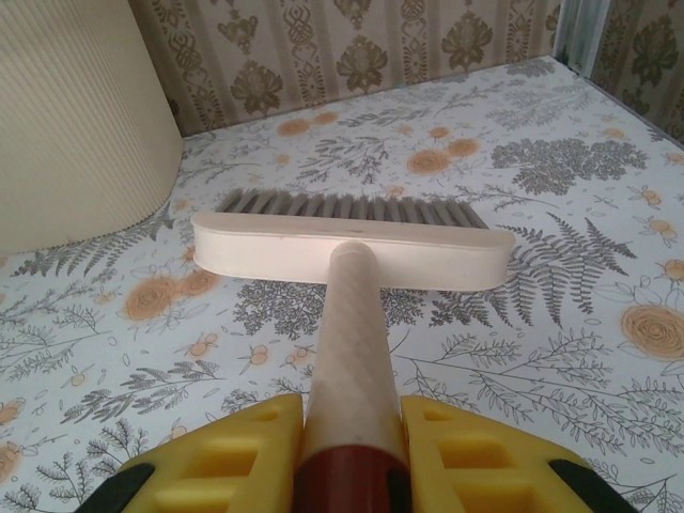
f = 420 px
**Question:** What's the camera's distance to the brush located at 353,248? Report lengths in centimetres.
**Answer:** 18 centimetres

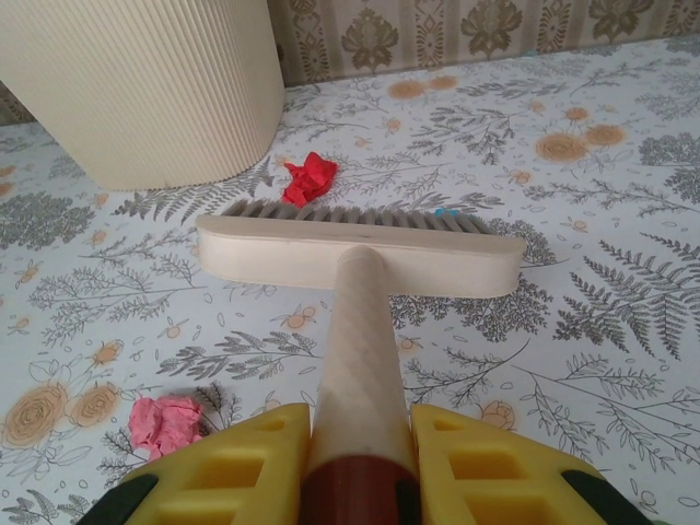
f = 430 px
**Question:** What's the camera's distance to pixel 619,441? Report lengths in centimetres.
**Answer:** 22 centimetres

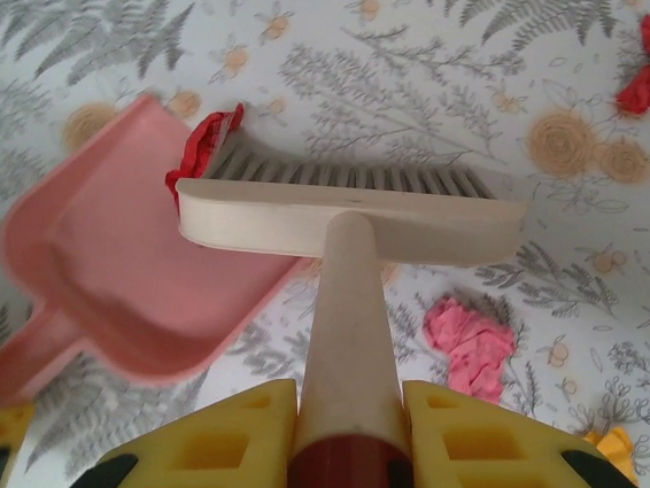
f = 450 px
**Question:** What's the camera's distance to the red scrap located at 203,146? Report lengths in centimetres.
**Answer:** 26 centimetres

